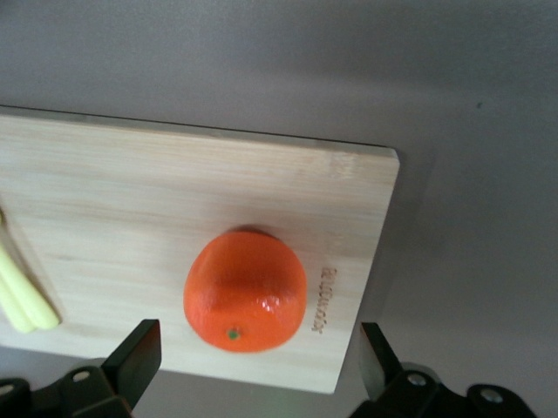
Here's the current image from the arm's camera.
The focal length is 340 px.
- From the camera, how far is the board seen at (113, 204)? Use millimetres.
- roughly 220 millimetres
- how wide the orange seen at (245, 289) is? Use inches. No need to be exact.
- roughly 3 inches
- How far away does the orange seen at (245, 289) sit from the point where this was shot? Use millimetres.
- roughly 180 millimetres
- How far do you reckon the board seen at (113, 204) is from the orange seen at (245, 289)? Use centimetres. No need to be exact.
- roughly 11 centimetres
